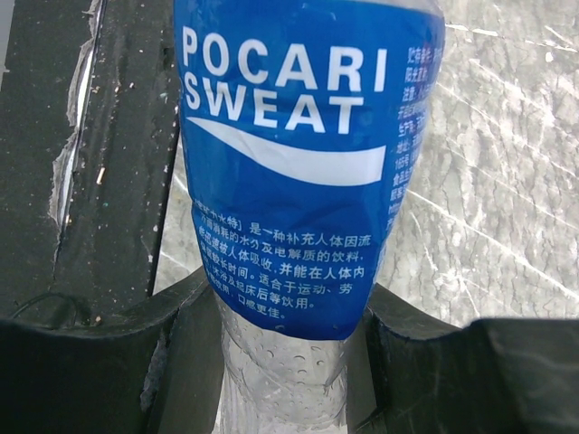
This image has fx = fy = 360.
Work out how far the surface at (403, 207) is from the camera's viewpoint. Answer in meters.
Approximately 0.252 m.
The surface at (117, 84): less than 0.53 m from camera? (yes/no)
Yes.
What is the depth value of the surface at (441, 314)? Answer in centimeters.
Approximately 25.4 cm.
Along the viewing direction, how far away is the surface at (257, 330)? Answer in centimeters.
Approximately 7.9 cm.
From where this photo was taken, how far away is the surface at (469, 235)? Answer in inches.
Approximately 10.0 in.
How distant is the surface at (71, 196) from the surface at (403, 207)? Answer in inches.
Approximately 8.9 in.
